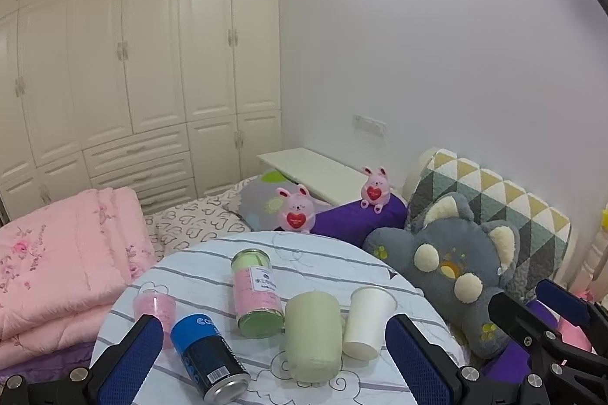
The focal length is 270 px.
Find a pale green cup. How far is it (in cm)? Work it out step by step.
Position in the image: (313, 315)
Edges: (285, 336), (342, 336)
Span in pixels = 342 − 285 = 57 px
Actual span ≈ 7.0 cm
Depth = focal length × actual span / span in pixels = 270 × 7.0 / 57 = 33.2 cm
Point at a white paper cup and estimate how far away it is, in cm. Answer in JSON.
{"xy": [374, 305], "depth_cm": 33.4}
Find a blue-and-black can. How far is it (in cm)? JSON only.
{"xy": [213, 368], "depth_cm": 27.0}
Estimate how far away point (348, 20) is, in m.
1.10
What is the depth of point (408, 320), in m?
0.10
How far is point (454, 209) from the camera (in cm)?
74.4
